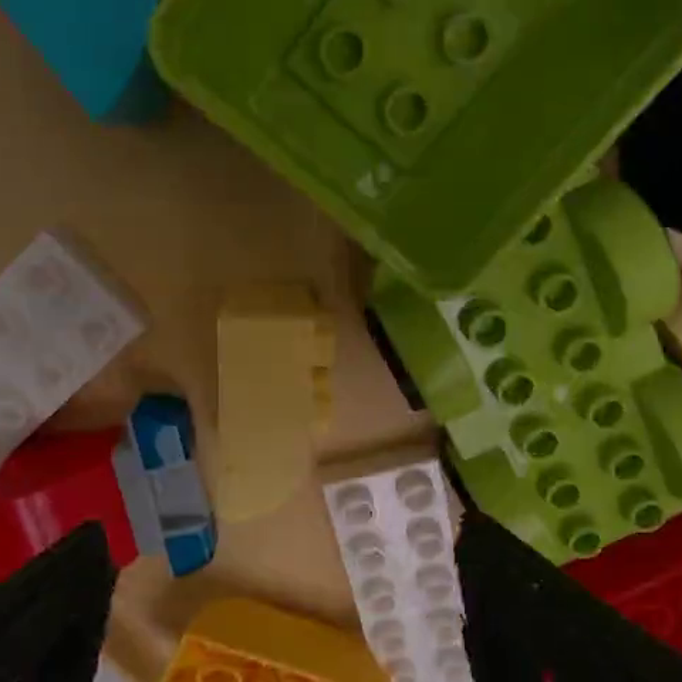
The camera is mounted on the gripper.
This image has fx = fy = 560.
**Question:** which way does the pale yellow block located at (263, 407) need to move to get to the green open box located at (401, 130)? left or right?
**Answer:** right

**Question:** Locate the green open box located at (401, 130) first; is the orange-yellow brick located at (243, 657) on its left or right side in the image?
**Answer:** left

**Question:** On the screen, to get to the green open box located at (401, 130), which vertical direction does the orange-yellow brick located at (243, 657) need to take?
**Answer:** up

